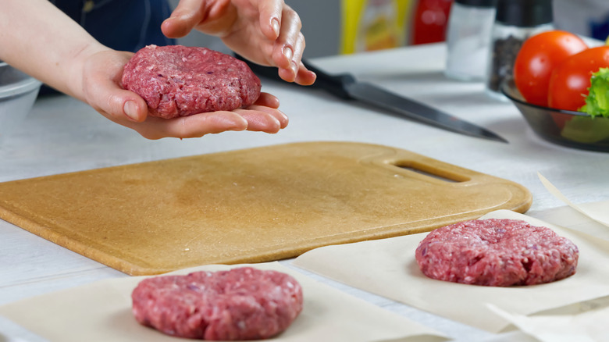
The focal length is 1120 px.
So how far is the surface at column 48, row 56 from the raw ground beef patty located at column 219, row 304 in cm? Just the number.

32.2

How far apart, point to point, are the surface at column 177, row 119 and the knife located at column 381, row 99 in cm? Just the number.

33.5

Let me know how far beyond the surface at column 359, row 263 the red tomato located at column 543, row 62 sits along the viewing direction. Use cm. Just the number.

28.9

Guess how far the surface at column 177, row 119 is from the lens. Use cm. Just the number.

82.7

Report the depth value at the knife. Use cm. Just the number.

111.4

